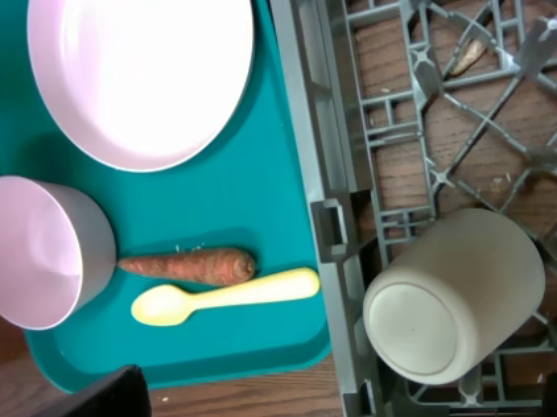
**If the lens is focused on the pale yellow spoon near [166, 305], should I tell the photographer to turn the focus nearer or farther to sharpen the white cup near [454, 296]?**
Nearer.

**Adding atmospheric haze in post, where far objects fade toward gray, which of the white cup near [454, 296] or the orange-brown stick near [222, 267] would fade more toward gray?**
The orange-brown stick.

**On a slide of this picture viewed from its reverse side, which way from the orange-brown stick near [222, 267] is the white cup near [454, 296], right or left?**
Left.

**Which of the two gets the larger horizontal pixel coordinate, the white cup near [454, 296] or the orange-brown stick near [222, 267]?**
The white cup.

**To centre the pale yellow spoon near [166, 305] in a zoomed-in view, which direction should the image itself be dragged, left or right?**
Right.

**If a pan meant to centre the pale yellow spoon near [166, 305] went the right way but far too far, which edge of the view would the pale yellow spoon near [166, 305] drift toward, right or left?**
Right.

